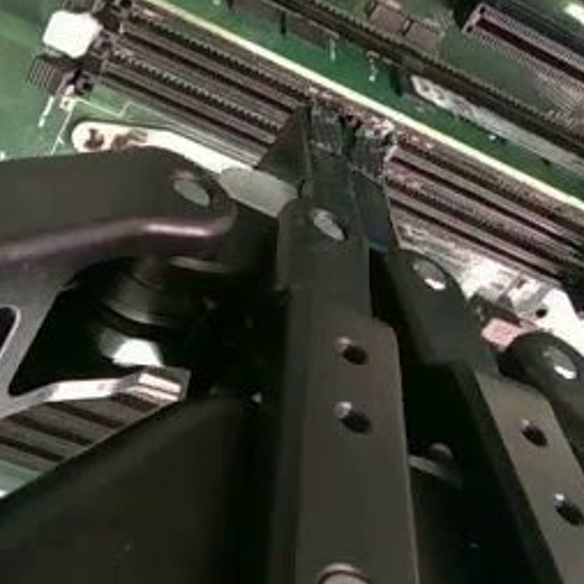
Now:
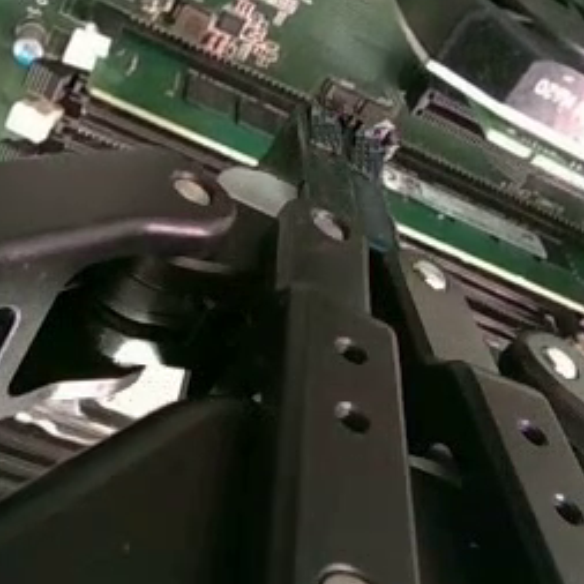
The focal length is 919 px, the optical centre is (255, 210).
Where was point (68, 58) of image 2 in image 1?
out of view
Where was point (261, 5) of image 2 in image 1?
out of view
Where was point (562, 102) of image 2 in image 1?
out of view
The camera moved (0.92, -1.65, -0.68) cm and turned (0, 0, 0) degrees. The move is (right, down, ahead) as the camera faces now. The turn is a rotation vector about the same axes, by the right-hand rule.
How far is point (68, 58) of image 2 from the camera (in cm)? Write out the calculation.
In image 1: out of view, so can't triangulate
Depth ≈ 17.8 cm
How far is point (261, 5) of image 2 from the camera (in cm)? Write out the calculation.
In image 1: out of view, so can't triangulate
Depth ≈ 19.3 cm
